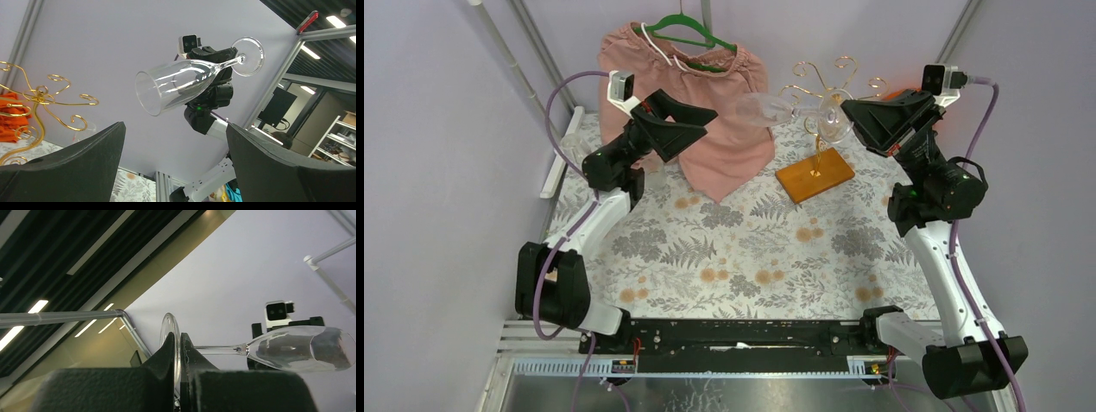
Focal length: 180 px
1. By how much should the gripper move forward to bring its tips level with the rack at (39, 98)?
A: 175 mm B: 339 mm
A
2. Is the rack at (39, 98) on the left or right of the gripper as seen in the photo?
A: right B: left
B
